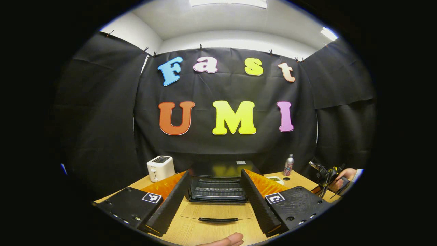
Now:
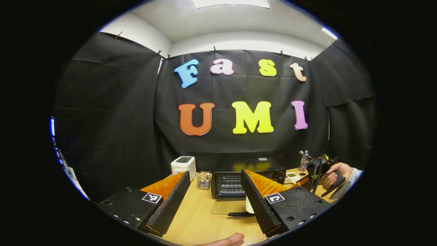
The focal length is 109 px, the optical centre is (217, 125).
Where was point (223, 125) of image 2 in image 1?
[202, 125]
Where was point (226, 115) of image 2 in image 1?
[206, 114]
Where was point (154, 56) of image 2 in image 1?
[140, 53]
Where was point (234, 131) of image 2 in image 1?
[214, 131]
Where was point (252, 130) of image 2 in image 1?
[233, 131]
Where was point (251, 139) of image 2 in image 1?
[231, 141]
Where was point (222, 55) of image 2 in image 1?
[207, 53]
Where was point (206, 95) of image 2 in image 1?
[186, 93]
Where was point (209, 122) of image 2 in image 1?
[188, 122]
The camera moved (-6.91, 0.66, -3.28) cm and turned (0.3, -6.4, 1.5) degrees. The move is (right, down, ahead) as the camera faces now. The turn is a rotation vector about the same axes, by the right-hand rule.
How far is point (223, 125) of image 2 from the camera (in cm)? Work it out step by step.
Match in image 1: (202, 125)
Lens distortion: small
Without the rotation = (202, 125) rotated by (-0.3, 6.4, -1.5) degrees = (214, 126)
Shift in x = 214 - 223 = -9 px, too small to triangulate
Depth ≈ 88.6 cm
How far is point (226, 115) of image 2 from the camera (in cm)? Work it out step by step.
Match in image 1: (206, 114)
Lens distortion: small
Without the rotation = (206, 114) rotated by (-0.3, 6.4, -1.5) degrees = (218, 115)
Shift in x = 218 - 226 = -8 px, too small to triangulate
Depth ≈ 89.3 cm
